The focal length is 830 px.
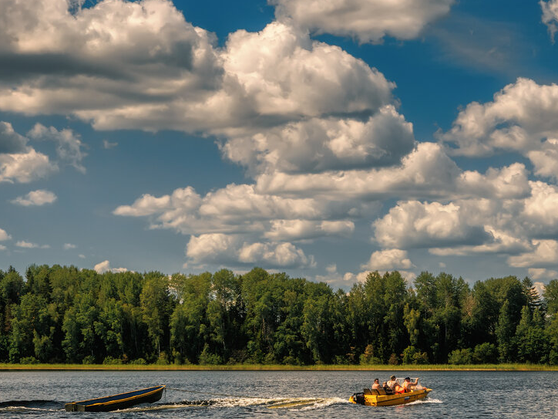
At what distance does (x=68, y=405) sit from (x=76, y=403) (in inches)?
31.6

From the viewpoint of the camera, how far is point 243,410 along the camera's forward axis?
75.6 m

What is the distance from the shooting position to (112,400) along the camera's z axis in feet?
247

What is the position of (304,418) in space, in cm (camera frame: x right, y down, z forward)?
(206, 1718, 6770)

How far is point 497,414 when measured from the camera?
71.8 metres

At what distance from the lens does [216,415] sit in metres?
71.1

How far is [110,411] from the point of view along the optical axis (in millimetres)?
75975

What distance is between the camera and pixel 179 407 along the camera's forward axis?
79.3 metres

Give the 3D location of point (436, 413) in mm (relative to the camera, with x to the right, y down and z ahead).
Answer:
(13952, 18034, 72597)

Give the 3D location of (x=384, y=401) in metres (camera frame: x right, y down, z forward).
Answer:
(9.95, 18.18, 77.79)

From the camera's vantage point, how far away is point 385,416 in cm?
7002

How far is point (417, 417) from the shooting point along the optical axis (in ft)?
224

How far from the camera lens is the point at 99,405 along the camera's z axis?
245 ft
